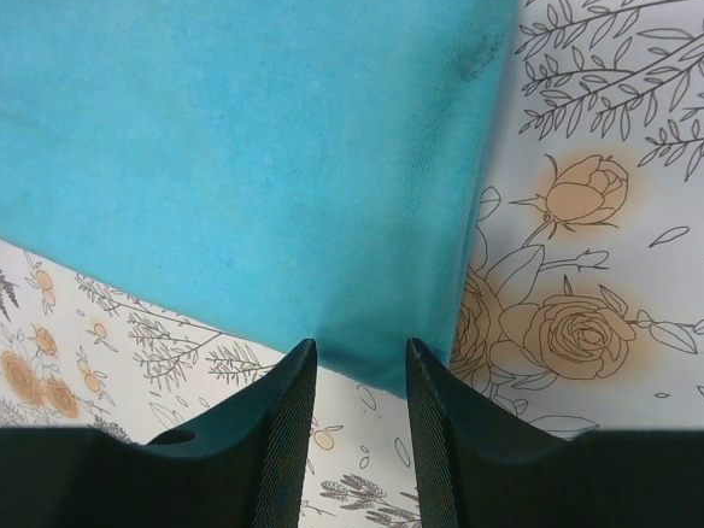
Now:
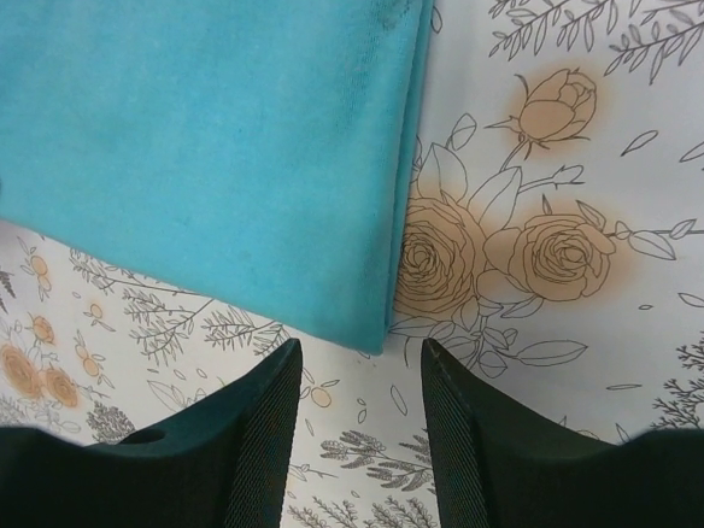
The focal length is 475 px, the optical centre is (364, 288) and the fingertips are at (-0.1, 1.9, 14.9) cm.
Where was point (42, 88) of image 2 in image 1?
[69, 112]
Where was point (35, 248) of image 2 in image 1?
[41, 264]
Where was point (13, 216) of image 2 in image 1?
[25, 244]
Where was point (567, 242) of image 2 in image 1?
[586, 324]
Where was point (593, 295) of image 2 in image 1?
[609, 378]
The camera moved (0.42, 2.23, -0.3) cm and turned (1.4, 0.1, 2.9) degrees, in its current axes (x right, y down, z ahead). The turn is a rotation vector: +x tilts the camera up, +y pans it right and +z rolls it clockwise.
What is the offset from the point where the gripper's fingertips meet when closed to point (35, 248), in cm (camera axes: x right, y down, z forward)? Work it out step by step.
In image 1: (41, 264)
Lens distortion: small
Without the rotation = (41, 264) rotated by (-1.4, -0.1, -2.9) degrees = (39, 292)
Parallax in y = 292 - 248 = 44 px
Pixels from centre = 292 - 288 = 4 px
Depth = (focal length · move down - pixels from centre · move ahead) / parallax = (475 · 2.23 - 4 · (-0.3)) / 44 = (1059.25 - (-1.2)) / 44 = 1060.45 / 44 = 24.1 cm
Right of the camera ≈ -16.9 cm
Down from the camera ≈ -2.0 cm
Offset = (right, down, depth) - fingertips = (-16.9, -2.0, 24.1) - (-0.1, 1.9, 14.9) = (-16.8, -3.9, 9.2) cm
If I closed now, would that point be between the fingertips? no
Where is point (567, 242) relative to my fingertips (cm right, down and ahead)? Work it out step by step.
In image 1: (586, 324)
Lens distortion: small
Without the rotation = (586, 324) rotated by (-1.4, -0.1, -2.9) degrees = (587, 324)
Parallax in y = 324 - 242 = 82 px
Pixels from centre = 324 - 288 = 36 px
Depth = (focal length · move down - pixels from centre · move ahead) / parallax = (475 · 2.23 - 36 · (-0.3)) / 82 = (1059.25 - (-10.8)) / 82 = 1070.05 / 82 = 13.0 cm
Right of the camera = (x - centre x) · depth / focal length = (567 - 364) · 13.0 / 475 = 5.6 cm
Down from the camera = (y - centre y) · depth / focal length = (242 - 288) · 13.0 / 475 = -1.3 cm
Offset = (right, down, depth) - fingertips = (5.6, -1.3, 13.0) - (-0.1, 1.9, 14.9) = (5.7, -3.2, -1.9) cm
If I closed now, would that point be between the fingertips? no
